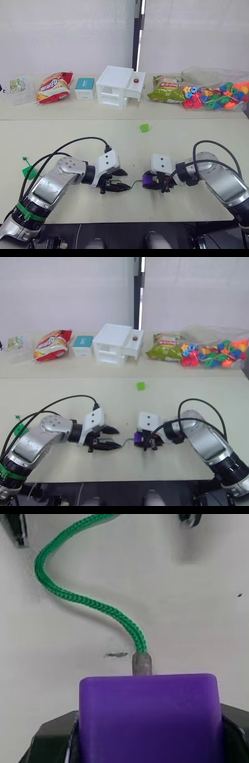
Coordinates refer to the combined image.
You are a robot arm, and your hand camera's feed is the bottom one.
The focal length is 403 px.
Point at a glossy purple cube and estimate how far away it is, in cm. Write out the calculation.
Location: (152, 746)
Endpoints: (82, 751), (223, 746)
Span in the image = √((223 - 82)² + (751 - 746)²) = 141 px
Physical span ≈ 2.8 cm
Depth = focal length × physical span / span in the image = 403 × 2.8 / 141 = 8.0 cm
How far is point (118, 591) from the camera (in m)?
0.115
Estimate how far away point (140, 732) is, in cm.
7.9
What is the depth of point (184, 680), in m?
0.083
